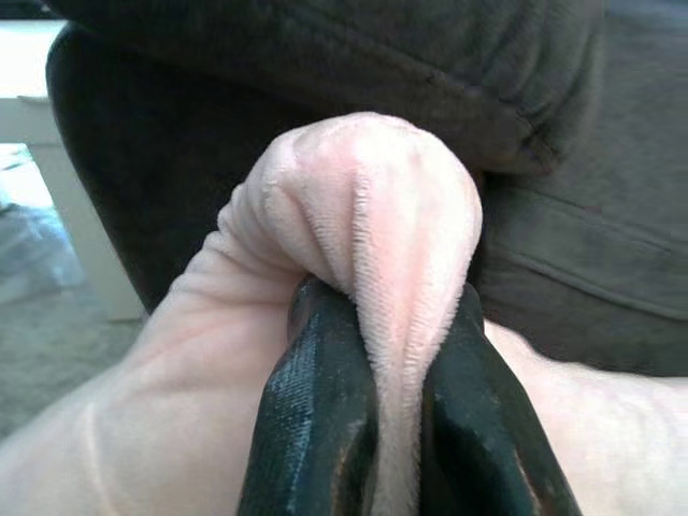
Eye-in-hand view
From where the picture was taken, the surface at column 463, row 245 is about seven centimetres away.
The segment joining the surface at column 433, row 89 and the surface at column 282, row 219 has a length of ten centimetres.
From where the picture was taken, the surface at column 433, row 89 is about fifteen centimetres away.
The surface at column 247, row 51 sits fourteen centimetres from the camera.
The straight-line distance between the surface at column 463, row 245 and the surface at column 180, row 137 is seventeen centimetres.
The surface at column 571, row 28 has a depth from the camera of fifteen centimetres.
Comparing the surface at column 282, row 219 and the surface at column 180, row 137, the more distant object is the surface at column 180, row 137.
